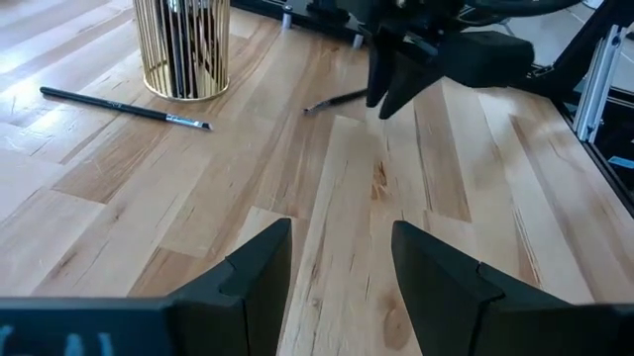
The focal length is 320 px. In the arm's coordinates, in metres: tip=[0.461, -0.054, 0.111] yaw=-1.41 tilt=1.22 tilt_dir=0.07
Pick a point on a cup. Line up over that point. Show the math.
Cup: at (182, 49)
Going straight down, the gripper lands at: (296, 352)
Offset right in the image ≈ -0.122 m
Offset up in the image ≈ 0.209 m
Image right, in the arm's axes = (cos(yaw), sin(yaw)) = (cos(-1.41), sin(-1.41)) = (0.160, -0.987)
Image up, in the arm's axes = (-sin(yaw), cos(yaw)) = (0.987, 0.160)
Move = offset right · image right + offset up · image up = -0.122 · (0.160, -0.987) + 0.209 · (0.987, 0.160) = (0.187, 0.154) m
Goal = tip + move = (0.461, -0.054) + (0.187, 0.154) = (0.648, 0.100) m
Length of the move = √(0.187² + 0.154²) = 0.242 m
Already lined up (within 0.02 m)? 0.242 ≥ 0.02, so no
